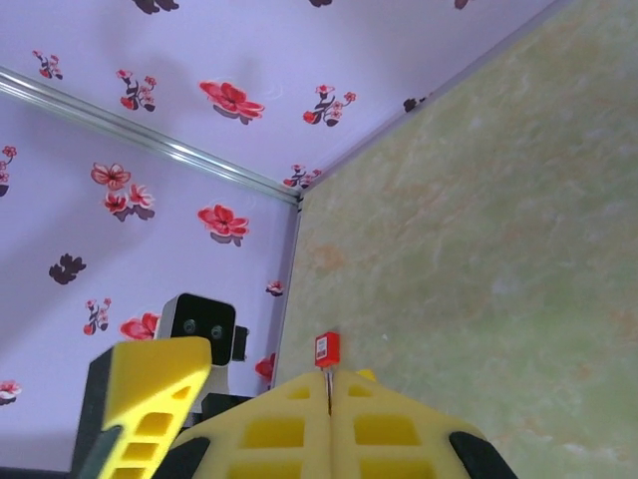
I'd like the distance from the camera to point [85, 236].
0.717 meters
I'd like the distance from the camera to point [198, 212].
0.846 meters
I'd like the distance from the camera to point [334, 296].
0.649 meters
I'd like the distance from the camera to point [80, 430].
0.142 meters
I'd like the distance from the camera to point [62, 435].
0.625 meters
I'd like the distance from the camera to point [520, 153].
0.418 meters
